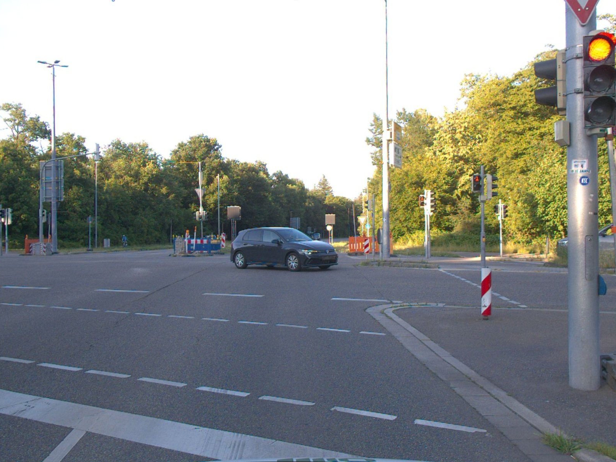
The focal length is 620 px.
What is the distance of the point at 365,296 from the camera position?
44.2 feet

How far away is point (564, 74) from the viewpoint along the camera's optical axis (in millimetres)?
6269

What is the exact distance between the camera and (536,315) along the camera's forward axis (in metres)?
10.6

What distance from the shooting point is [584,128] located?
19.5ft

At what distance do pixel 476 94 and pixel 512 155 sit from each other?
53.5 feet

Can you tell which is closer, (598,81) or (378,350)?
(598,81)

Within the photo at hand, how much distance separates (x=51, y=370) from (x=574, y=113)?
590cm

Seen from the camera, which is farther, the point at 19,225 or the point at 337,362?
the point at 19,225

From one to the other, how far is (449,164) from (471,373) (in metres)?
58.1

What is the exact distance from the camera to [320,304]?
12.2 m

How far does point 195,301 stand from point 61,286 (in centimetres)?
560

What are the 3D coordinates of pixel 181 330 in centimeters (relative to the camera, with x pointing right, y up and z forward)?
(-188, -142, 923)

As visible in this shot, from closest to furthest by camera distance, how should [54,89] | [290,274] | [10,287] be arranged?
[10,287], [290,274], [54,89]

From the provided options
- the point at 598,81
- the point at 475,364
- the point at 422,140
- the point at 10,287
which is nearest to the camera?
the point at 598,81

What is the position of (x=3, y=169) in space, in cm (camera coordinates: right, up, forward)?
(-3199, 612, 6457)

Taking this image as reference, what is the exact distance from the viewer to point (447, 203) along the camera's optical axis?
63234 mm

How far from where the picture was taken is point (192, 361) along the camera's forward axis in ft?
23.5

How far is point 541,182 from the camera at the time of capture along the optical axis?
4357 centimetres

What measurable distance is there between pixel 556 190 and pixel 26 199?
5105 centimetres

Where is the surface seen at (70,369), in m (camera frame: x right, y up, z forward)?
(-2.54, -1.41, 6.60)

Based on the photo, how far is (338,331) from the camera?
29.8 ft

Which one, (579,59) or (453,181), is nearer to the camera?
(579,59)

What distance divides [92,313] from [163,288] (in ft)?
15.3
